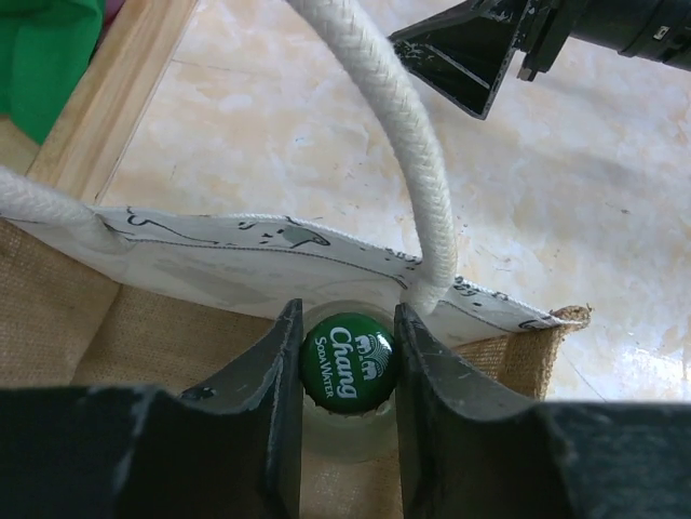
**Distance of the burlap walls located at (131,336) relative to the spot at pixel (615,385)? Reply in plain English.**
A string stretched from the spot at pixel (615,385) to the burlap walls located at (131,336) would measure 33 cm.

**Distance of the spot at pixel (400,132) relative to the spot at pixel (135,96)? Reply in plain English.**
A string stretched from the spot at pixel (135,96) to the spot at pixel (400,132) would measure 27 cm.

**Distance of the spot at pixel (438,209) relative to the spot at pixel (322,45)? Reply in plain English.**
A string stretched from the spot at pixel (322,45) to the spot at pixel (438,209) would measure 29 cm.

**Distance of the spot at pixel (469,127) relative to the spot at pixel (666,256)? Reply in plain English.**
A string stretched from the spot at pixel (666,256) to the spot at pixel (469,127) would measure 19 cm.

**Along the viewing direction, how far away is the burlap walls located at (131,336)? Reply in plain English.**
The burlap walls located at (131,336) appears at a camera distance of 26 cm.

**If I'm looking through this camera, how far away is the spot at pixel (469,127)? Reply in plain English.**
From the viewpoint of this photo, the spot at pixel (469,127) is 35 cm away.

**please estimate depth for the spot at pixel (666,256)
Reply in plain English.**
The spot at pixel (666,256) is at a depth of 33 cm.

